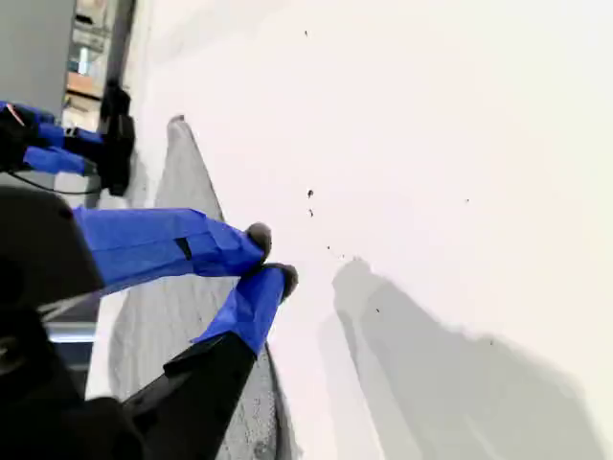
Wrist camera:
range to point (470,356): 0.112 m
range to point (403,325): 0.131 m
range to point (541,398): 0.097 m
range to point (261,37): 0.249 m
